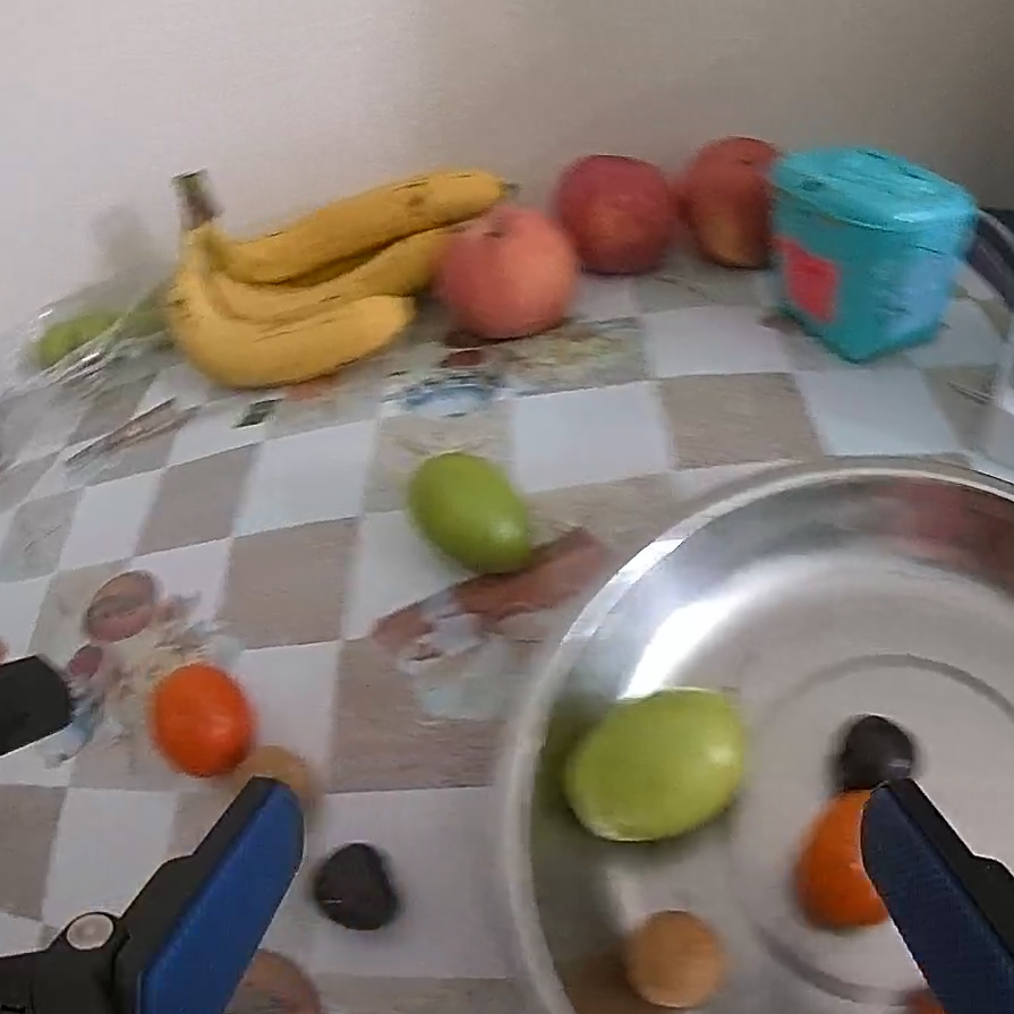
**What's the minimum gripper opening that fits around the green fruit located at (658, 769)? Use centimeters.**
about 5.1 cm

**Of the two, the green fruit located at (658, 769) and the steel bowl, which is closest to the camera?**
the green fruit

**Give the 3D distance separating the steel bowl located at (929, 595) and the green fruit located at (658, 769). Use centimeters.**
about 12.7 cm

